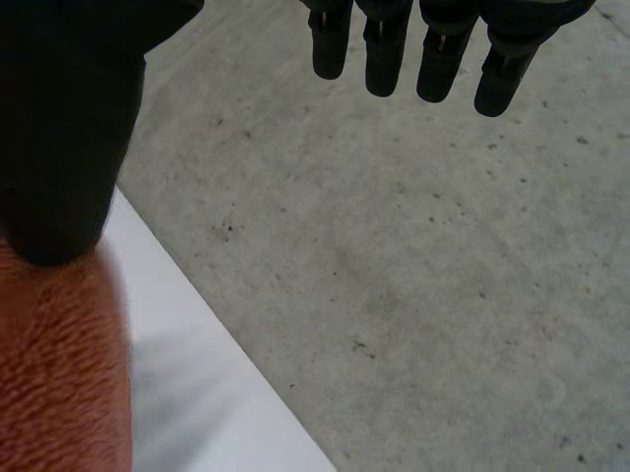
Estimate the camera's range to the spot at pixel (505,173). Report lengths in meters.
0.431 m
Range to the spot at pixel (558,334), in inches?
16.1 in
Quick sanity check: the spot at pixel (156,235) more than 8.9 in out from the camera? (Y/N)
Y
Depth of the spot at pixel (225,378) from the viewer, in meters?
0.365 m
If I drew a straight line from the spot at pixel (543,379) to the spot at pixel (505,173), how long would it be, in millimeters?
225 mm
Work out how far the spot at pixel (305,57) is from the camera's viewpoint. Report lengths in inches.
18.7 in
